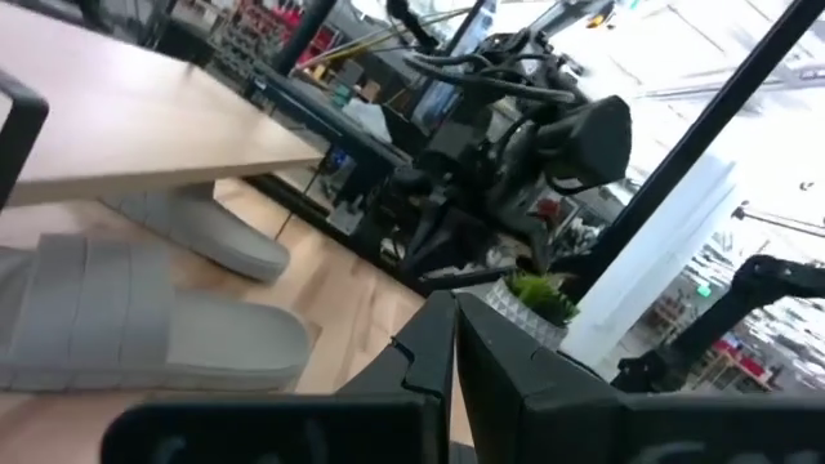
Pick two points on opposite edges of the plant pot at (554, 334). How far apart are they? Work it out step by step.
True span ≈ 12.7 cm
Edges: (492, 289), (562, 342)
Span in the image = √((562 - 492)² + (342 - 289)²) = 88 px
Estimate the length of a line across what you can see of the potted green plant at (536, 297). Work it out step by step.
True span ≈ 10.9 cm
Edges: (508, 277), (569, 321)
Span in the image = √((569 - 508)² + (321 - 277)²) = 75 px
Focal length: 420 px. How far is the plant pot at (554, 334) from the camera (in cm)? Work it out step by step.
Depth = focal length × true span / span in the image = 420 × 12.7 / 88 = 60.6 cm
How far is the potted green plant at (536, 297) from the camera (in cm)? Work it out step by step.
Depth = focal length × true span / span in the image = 420 × 10.9 / 75 = 61.0 cm
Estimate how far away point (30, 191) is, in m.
0.143
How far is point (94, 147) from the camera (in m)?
0.189
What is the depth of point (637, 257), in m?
3.414
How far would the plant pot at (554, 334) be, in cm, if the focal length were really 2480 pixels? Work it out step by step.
Depth = focal length × true span / span in the image = 2480 × 12.7 / 88 = 357.9 cm
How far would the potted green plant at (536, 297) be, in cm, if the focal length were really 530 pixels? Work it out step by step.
Depth = focal length × true span / span in the image = 530 × 10.9 / 75 = 77.0 cm
